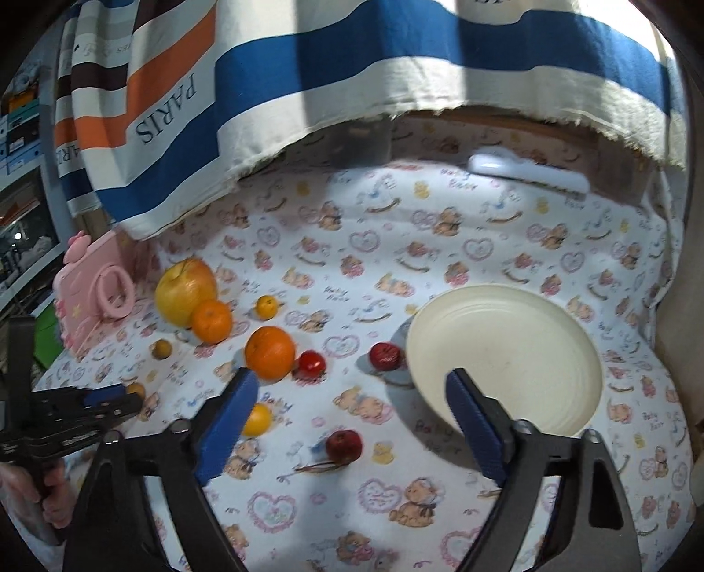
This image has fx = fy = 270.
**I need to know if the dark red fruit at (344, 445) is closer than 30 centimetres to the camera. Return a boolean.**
true

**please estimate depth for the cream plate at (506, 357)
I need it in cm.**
It's about 21.9 centimetres away.

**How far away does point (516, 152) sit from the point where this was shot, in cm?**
28.3 centimetres.

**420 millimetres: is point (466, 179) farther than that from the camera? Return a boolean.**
false

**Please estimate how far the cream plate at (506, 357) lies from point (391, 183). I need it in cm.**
Looks like 20.6 centimetres.

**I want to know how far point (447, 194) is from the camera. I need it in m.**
That's 0.246 metres.

